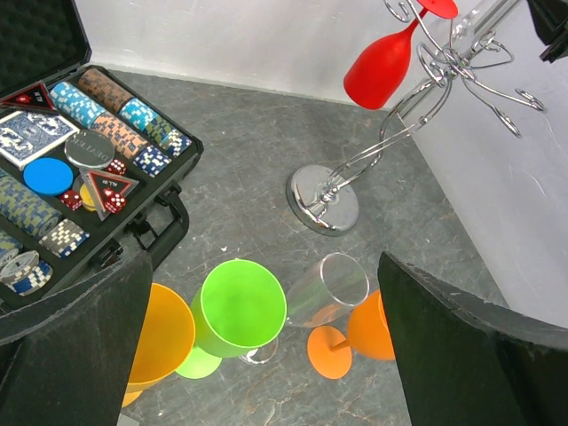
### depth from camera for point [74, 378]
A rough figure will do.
0.09 m, roughly.

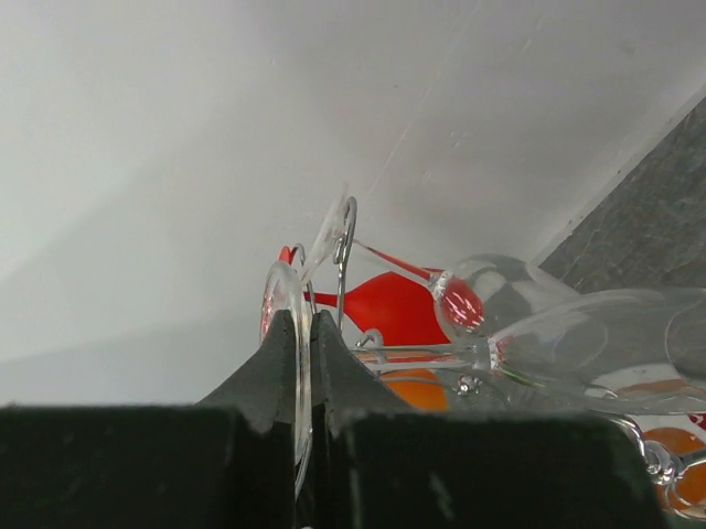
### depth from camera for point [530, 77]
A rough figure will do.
0.49 m, roughly.

